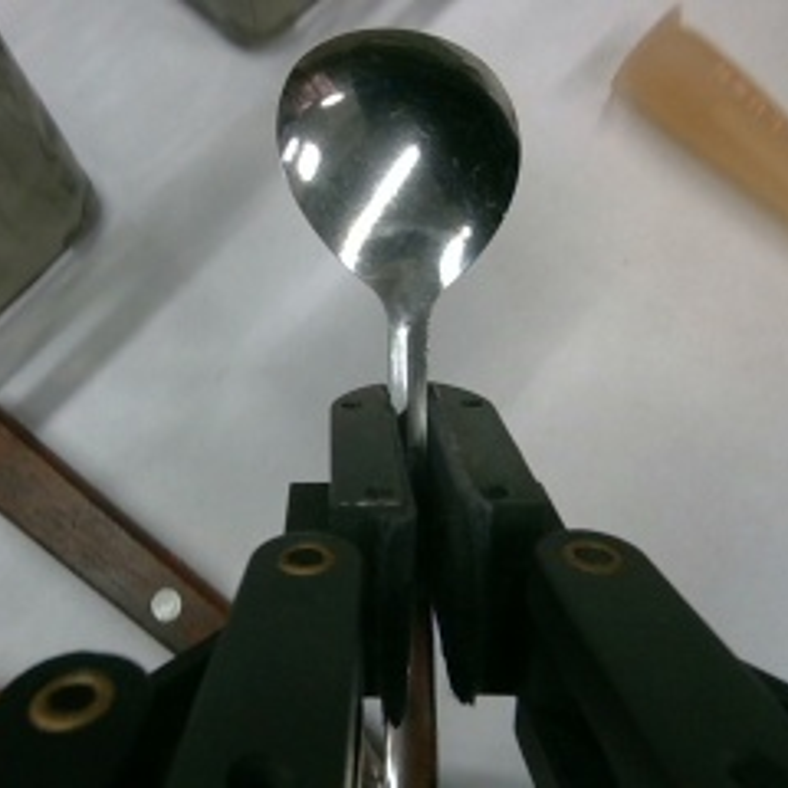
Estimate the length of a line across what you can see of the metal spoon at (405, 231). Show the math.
True size ≈ 2.5 cm
Edges: (341, 261), (515, 182)
Size in the image = sqrt((515 - 341)^2 + (261 - 182)^2) = 191 px
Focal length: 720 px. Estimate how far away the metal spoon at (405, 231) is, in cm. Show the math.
Distance from the camera = focal length * true size / size in the image = 720 * 2.5 / 191 = 9.4 cm
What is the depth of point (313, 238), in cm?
16.5
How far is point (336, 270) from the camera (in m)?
0.163
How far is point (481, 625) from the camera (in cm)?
7.3
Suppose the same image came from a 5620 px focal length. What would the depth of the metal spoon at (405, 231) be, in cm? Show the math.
Distance from the camera = focal length * true size / size in the image = 5620 * 2.5 / 191 = 73.6 cm
